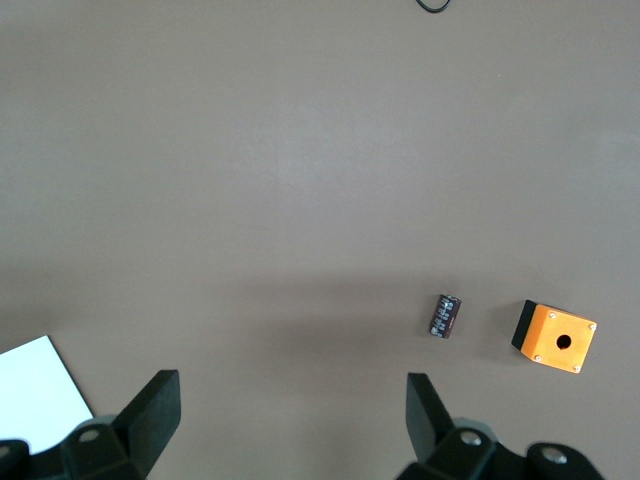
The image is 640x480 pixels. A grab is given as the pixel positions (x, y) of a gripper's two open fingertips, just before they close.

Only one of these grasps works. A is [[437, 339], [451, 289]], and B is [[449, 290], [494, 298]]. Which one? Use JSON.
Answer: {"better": "A", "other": "slips"}

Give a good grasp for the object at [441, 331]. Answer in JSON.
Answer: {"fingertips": [[429, 309], [457, 319]]}

